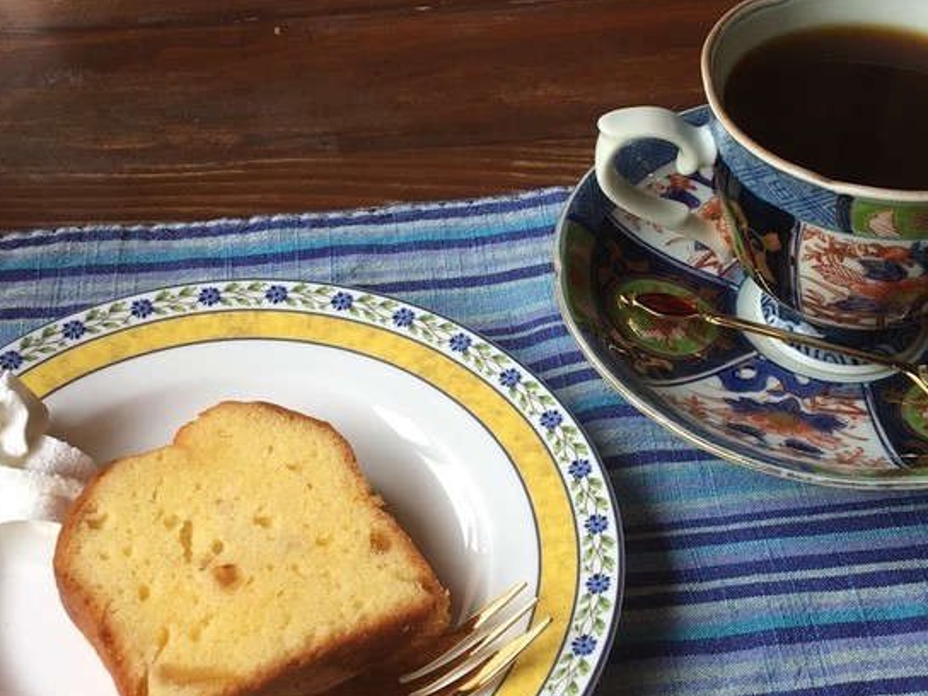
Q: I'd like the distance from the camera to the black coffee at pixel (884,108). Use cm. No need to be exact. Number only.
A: 45
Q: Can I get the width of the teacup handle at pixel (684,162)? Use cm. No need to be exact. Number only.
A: 3
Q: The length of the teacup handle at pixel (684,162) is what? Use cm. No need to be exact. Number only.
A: 4
